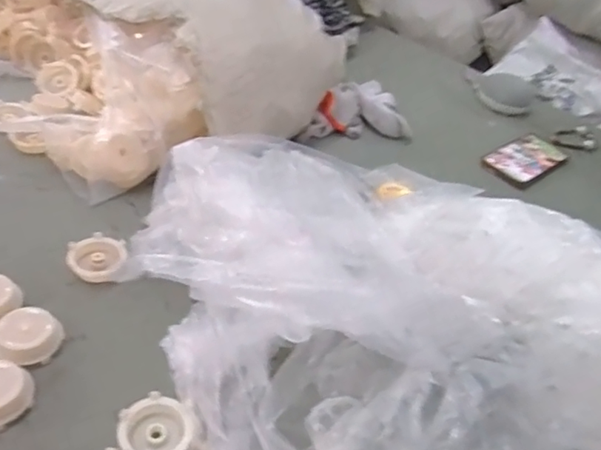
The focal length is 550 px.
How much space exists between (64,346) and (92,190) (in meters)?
0.212

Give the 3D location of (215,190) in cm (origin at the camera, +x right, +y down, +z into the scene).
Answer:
(-7.0, -2.8, 45.0)

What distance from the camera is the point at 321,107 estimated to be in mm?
808

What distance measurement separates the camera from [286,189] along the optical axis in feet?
1.547

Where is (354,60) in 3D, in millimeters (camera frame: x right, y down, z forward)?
(105, -318, 1065)

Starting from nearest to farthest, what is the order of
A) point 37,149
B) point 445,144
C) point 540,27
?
point 37,149
point 445,144
point 540,27

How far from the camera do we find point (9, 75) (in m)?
0.788

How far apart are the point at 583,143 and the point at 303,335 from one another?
745 mm

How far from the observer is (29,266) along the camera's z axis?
1.761 feet

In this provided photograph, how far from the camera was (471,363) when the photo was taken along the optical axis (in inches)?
17.28

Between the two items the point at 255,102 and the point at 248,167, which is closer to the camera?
the point at 248,167

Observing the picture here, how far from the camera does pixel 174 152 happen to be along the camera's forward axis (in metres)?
0.524

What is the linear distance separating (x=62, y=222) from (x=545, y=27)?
100.88 inches

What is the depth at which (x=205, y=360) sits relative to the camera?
1.459 ft

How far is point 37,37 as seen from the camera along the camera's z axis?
798 mm

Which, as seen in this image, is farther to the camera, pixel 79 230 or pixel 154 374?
pixel 79 230

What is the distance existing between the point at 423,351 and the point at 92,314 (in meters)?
0.301

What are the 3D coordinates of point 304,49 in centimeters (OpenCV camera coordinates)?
(0.5, -23.4, 73.7)

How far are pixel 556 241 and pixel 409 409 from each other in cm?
25.1

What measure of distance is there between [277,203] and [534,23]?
2.616 meters

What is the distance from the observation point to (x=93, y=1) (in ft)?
2.461

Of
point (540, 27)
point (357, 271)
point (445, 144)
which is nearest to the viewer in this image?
point (357, 271)

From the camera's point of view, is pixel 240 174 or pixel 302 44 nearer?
pixel 240 174
